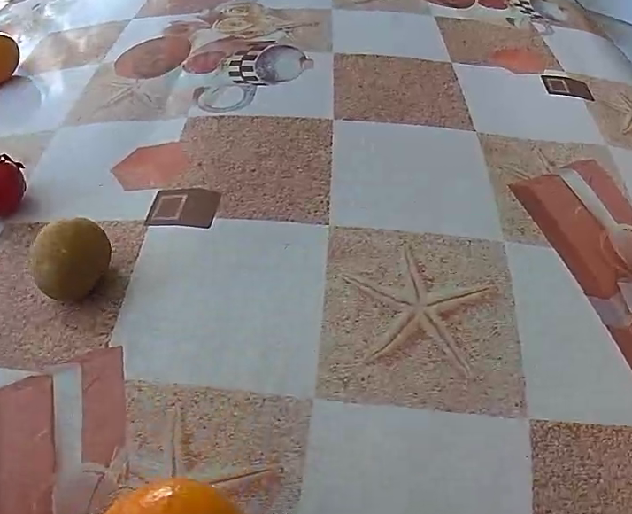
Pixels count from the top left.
Now find how far the surface at <149, 149> is from the surface at <47, 463>. Use centimetres. Just the number.

13.7

distance camera the surface at <83, 467>
Use centimetres. Just the number.

12.7

How far away does the surface at <481, 70> sit from the point where this was shot? Use centimetres. Just the number.

26.4

